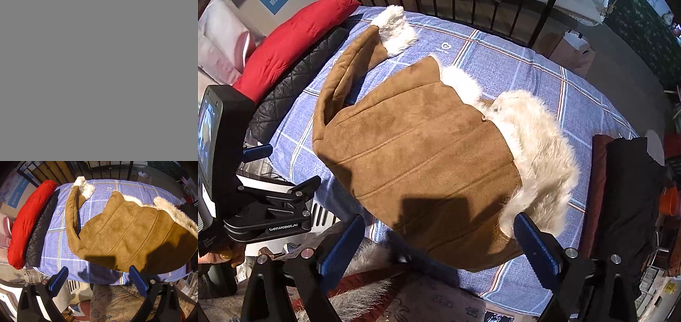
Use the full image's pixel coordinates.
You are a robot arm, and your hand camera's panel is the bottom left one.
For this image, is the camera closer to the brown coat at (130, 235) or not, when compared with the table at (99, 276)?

Yep

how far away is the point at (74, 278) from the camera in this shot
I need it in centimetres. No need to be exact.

Maybe 33 cm.

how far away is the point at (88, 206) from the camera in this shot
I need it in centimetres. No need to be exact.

36 cm from the camera.

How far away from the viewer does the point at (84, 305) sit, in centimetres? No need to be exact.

36 cm, roughly.

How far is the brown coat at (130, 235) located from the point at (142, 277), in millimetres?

It's about 160 mm.

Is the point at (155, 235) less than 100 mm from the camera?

Nope

